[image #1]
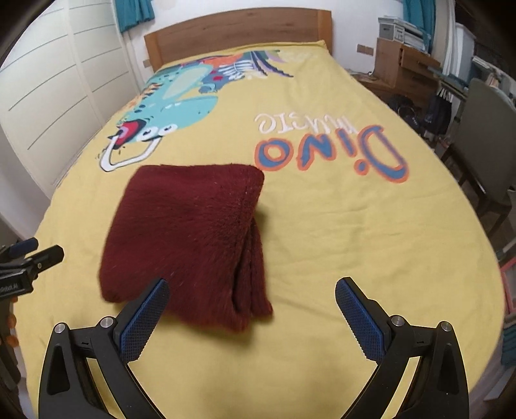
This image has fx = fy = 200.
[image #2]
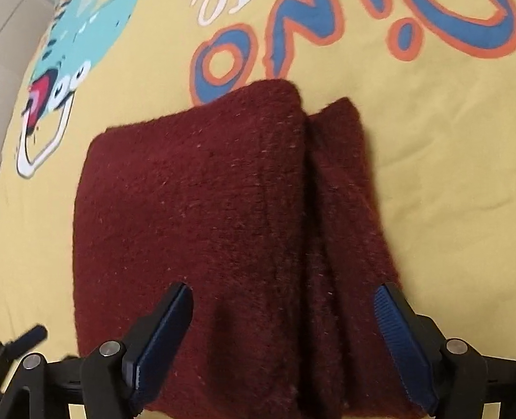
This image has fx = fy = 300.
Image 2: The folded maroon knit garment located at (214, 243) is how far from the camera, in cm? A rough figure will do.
16

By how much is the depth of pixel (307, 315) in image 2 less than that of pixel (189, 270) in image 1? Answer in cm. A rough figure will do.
6

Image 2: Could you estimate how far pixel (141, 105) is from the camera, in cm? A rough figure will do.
33

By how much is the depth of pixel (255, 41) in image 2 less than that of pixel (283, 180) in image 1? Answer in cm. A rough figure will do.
7

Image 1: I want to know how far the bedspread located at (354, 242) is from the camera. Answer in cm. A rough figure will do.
26

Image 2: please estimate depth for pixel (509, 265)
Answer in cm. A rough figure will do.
14

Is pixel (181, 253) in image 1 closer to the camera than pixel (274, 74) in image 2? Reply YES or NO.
YES

